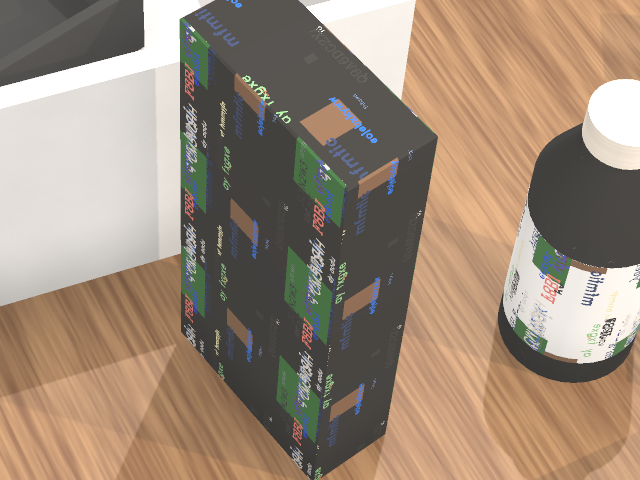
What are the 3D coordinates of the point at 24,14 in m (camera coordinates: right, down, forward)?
(-0.131, -0.100, 0.818)

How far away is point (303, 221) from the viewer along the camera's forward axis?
58.4 centimetres

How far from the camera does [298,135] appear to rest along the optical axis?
55.8 centimetres

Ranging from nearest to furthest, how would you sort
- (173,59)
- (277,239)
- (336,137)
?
(336,137) → (277,239) → (173,59)

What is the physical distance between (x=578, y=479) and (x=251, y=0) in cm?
23.8

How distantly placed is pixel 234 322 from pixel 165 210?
70mm

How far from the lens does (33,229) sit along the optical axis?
704 millimetres

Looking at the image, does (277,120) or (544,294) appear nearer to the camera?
(277,120)

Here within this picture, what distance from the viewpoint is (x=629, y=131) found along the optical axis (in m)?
0.632

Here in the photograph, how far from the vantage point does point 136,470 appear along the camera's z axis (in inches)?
27.47

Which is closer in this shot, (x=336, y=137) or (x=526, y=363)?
(x=336, y=137)

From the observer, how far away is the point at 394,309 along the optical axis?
0.633 metres

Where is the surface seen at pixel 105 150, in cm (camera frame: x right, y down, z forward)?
(-7.9, -3.3, 68.3)

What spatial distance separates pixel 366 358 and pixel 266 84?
123mm

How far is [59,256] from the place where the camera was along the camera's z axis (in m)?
0.725

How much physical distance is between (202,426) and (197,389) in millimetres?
17

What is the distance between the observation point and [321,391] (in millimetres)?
644
